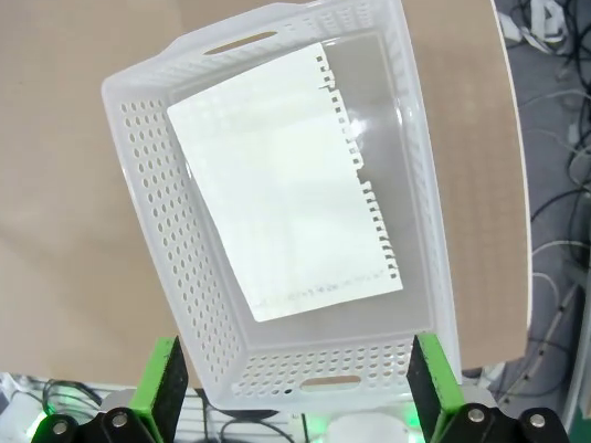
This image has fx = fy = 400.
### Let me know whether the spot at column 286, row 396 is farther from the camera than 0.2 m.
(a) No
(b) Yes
b

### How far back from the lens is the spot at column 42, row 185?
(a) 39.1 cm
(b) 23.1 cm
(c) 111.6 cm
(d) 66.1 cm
a

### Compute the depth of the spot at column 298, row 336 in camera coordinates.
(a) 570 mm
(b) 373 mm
b

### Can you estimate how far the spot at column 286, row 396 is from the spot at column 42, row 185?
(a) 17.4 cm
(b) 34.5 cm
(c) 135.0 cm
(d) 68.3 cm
b

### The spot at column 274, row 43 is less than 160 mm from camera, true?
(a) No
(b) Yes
a

